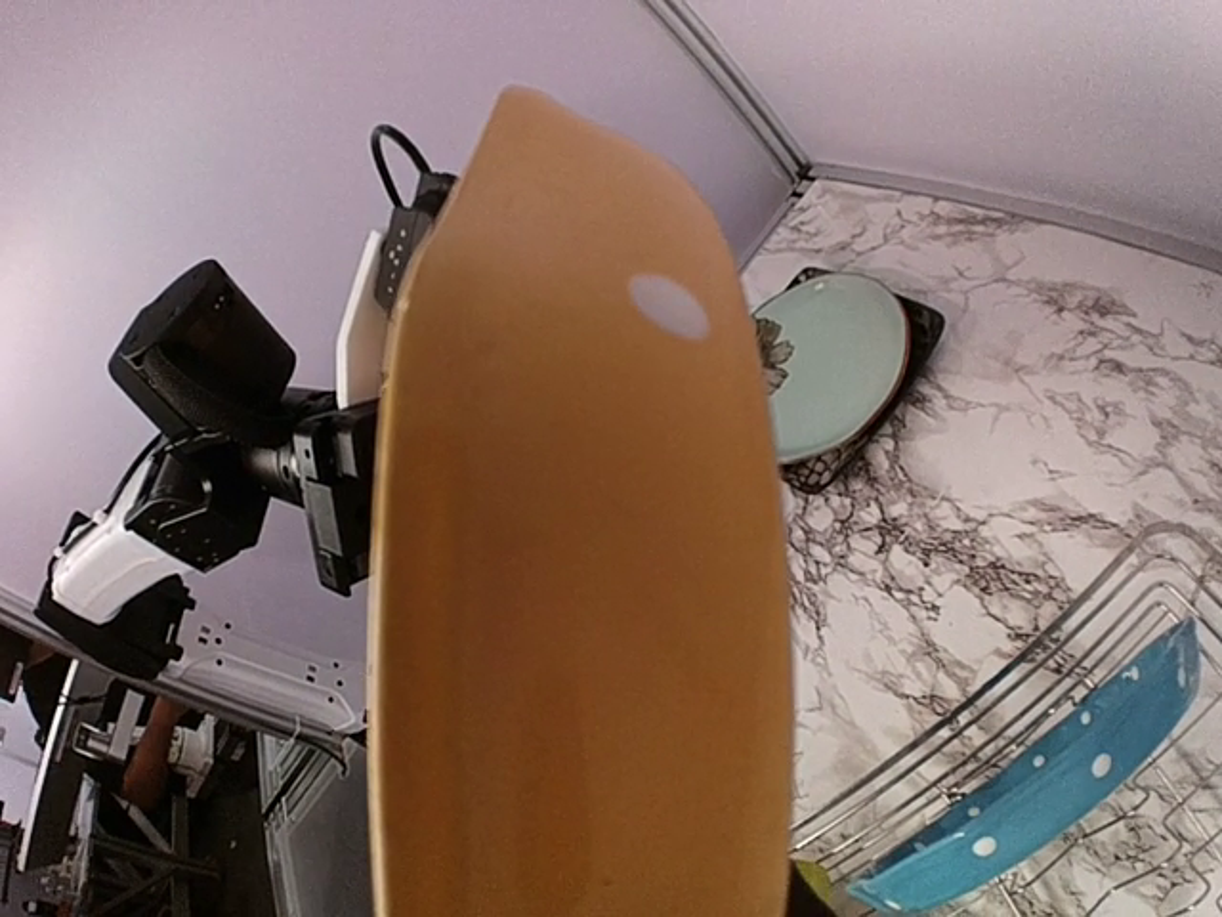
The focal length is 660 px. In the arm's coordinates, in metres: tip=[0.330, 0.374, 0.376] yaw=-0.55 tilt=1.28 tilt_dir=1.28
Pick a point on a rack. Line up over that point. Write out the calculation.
Rack: at (1127, 575)
Going straight down, the gripper lands at: (996, 837)
Error right in the image ~ 0.130 m
Error up in the image ~ 0.125 m
Image right, in the arm's axes = (cos(yaw), sin(yaw)) = (cos(-0.55), sin(-0.55)) = (0.853, -0.523)
Image up, in the arm's axes = (-sin(yaw), cos(yaw)) = (0.523, 0.853)
Move = error right * image right + error up * image up = 0.130 * (0.853, -0.523) + 0.125 * (0.523, 0.853) = (0.176, 0.039) m
Target = tip + move = (0.330, 0.374) + (0.176, 0.039) = (0.506, 0.413) m
Distance to move = sqrt(0.176**2 + 0.039**2) = 0.180 m
Lined up already (within 0.02 m)? 0.180 >= 0.02, so no
